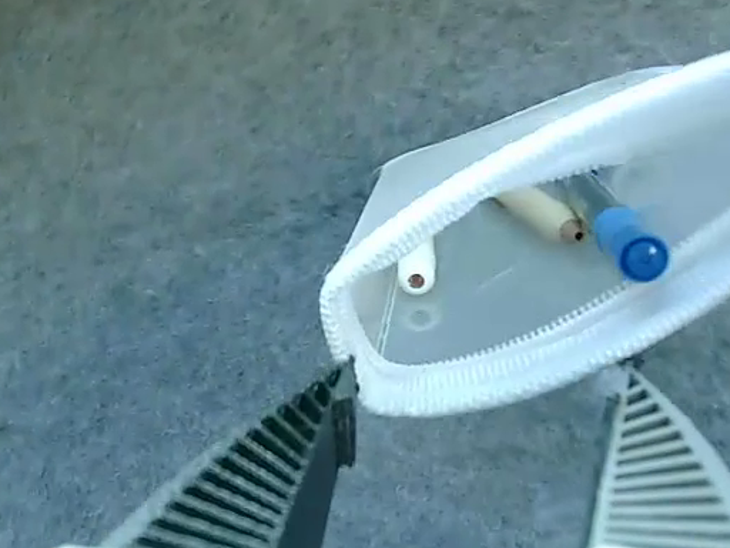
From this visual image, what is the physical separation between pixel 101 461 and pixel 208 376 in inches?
2.70

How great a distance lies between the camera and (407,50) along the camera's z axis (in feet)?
1.120

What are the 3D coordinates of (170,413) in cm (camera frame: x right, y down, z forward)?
(-9.6, 6.9, 32.0)

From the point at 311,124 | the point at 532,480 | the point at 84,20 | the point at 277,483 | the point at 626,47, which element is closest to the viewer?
the point at 277,483

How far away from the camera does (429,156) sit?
1.037ft

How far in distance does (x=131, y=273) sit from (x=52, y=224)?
6.6 centimetres

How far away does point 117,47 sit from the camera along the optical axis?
402 millimetres

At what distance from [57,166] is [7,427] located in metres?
0.152

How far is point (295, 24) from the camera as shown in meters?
0.367

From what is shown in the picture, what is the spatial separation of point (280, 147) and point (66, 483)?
20.2 cm

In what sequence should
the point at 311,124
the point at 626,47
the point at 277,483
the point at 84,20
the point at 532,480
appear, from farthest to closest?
1. the point at 84,20
2. the point at 311,124
3. the point at 626,47
4. the point at 532,480
5. the point at 277,483

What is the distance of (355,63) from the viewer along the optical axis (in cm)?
34.8

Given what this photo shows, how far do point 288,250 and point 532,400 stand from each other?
5.48 inches

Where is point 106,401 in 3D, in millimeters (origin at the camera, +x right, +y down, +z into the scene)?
(-132, 65, 332)

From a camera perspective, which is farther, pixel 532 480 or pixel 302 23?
pixel 302 23

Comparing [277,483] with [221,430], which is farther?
[221,430]

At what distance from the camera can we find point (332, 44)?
1.168ft

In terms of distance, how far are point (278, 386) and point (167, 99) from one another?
186mm

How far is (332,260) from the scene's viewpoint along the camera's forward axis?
0.319 m

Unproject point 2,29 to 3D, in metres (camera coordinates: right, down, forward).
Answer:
(-0.244, -0.164, 0.439)

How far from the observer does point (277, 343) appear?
1.032 feet

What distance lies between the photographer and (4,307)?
1.210 ft

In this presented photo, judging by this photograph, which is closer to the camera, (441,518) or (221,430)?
(441,518)
